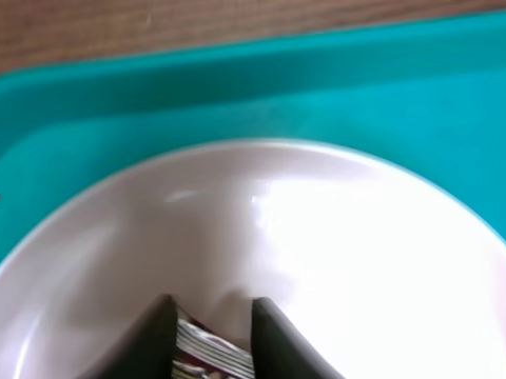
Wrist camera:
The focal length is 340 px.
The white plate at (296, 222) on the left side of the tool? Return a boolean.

False

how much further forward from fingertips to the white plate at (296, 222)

About 21 millimetres.

